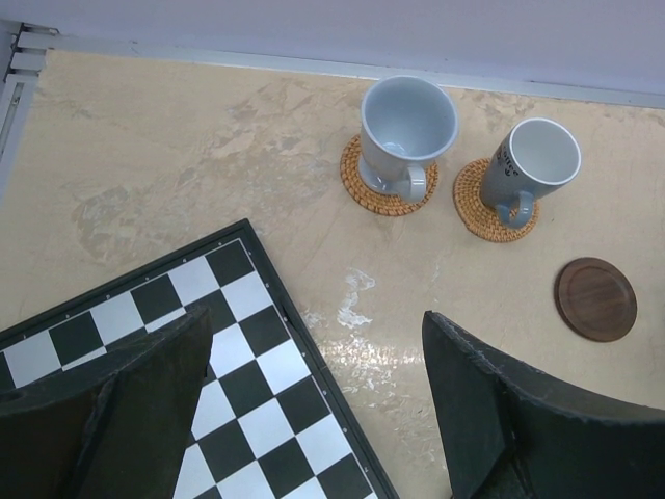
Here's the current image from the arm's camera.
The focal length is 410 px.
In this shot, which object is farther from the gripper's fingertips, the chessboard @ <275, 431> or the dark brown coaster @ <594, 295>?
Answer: dark brown coaster
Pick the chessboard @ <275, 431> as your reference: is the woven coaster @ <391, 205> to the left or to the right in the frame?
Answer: right
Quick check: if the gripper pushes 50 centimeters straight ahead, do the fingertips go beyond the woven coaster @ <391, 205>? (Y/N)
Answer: Y
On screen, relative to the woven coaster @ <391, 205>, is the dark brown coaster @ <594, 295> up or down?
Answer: down
